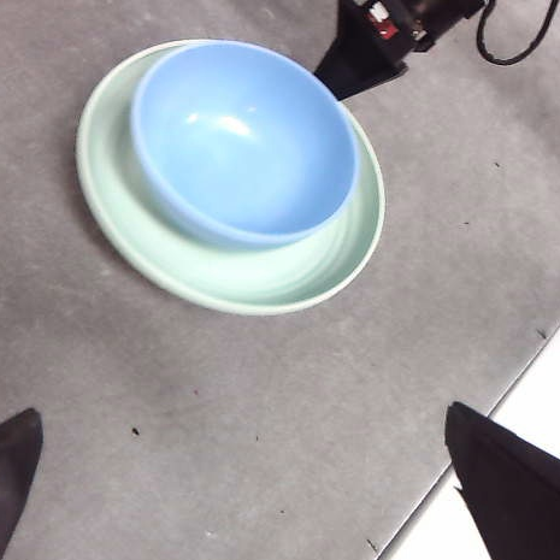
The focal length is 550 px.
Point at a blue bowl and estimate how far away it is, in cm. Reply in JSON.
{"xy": [243, 141], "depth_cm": 40.3}
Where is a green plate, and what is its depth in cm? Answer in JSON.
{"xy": [283, 280], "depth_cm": 38.1}
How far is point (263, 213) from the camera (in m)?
0.397
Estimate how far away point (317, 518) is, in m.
0.332
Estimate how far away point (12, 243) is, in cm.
35.1
